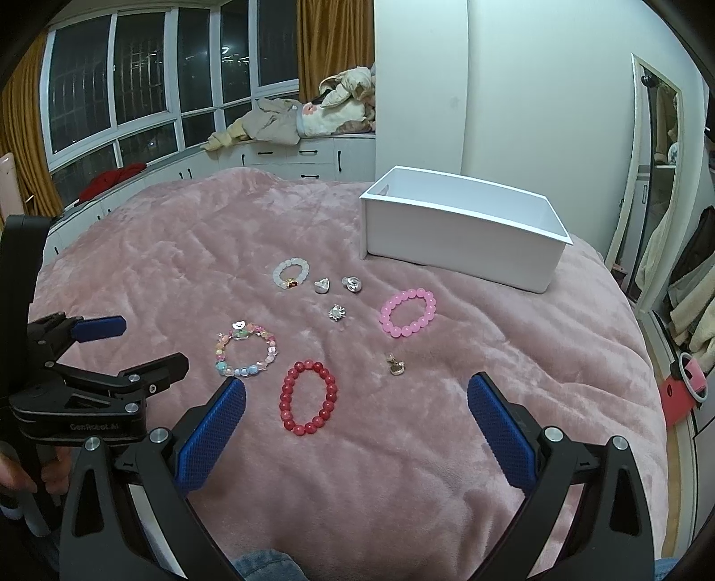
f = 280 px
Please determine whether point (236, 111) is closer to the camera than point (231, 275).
No.

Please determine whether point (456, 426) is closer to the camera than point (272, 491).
No.

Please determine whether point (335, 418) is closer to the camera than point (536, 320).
Yes.

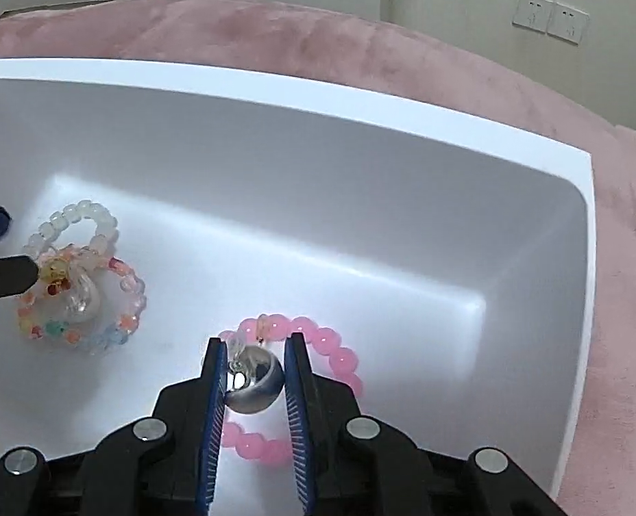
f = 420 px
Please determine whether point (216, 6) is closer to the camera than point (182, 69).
No.

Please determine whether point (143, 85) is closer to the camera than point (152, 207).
Yes.

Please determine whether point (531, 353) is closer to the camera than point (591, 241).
No.

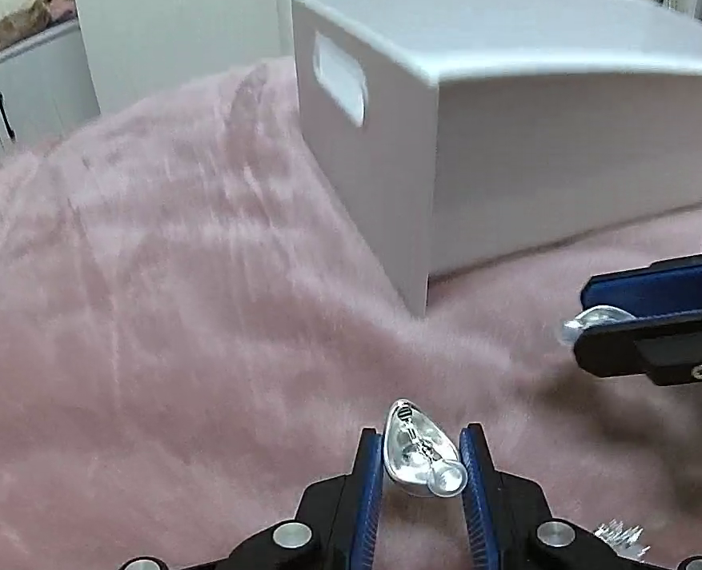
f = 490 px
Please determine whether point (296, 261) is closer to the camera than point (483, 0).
Yes.

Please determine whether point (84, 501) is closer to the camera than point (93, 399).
Yes.

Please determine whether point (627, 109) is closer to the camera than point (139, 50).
Yes.

